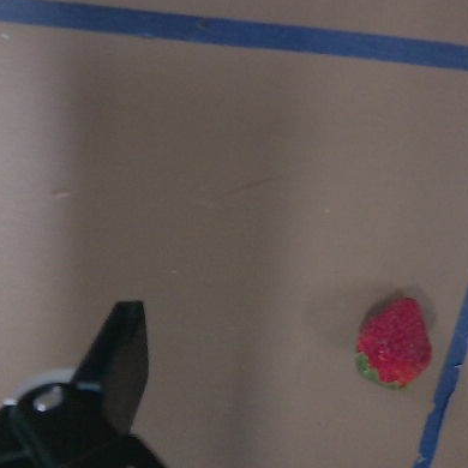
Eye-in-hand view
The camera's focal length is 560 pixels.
For alignment with the strawberry near (395,342), would you move the gripper left or right?
=> right
How far must you still advance to be level with the strawberry near (395,342)? Give it in cm.
=> 7.3
